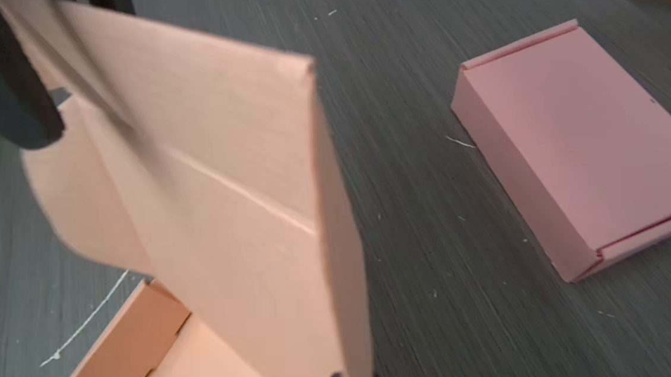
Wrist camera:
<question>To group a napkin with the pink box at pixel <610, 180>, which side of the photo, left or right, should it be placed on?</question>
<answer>right</answer>
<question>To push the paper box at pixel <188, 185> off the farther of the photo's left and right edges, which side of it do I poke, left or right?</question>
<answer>left</answer>
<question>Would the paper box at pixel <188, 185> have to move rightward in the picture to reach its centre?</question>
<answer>yes</answer>
